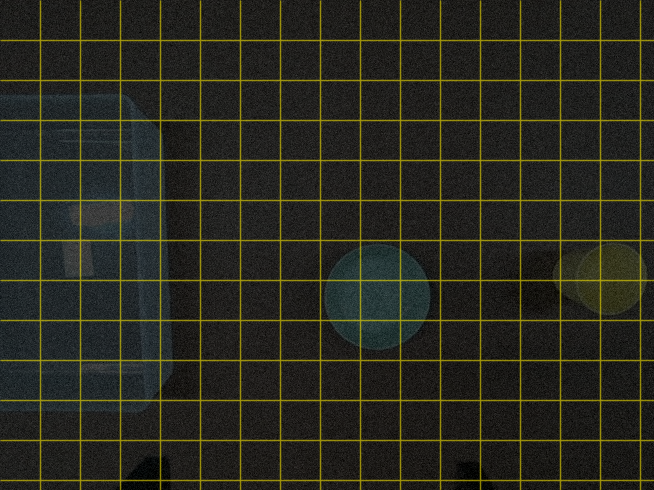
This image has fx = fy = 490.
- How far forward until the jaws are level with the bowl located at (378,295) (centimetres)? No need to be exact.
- 43 centimetres
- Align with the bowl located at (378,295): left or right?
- right
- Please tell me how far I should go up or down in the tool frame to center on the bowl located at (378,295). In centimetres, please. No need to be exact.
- up: 4 centimetres
